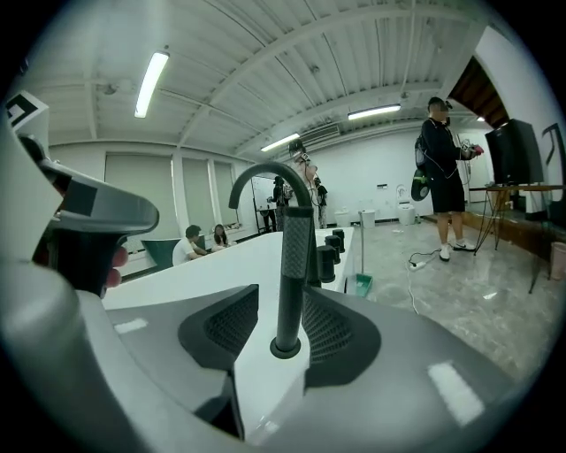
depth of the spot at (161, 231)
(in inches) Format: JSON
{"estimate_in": 91.5}
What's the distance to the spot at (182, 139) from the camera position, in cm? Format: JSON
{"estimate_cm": 216.5}
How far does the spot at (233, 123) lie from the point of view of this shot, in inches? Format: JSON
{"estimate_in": 94.0}
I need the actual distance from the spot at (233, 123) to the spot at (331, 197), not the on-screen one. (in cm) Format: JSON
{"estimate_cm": 319.1}
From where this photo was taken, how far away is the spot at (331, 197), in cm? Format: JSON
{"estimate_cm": 380.2}
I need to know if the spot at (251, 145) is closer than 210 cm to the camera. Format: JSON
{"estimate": false}
